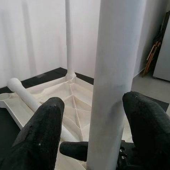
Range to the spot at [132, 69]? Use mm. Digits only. 102
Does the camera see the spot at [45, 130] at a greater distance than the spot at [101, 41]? No.
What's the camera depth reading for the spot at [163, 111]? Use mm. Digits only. 69
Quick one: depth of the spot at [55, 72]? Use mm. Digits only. 900
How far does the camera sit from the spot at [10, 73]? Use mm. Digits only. 707
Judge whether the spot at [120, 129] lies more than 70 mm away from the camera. Yes.
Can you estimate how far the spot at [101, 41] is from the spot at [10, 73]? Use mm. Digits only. 718
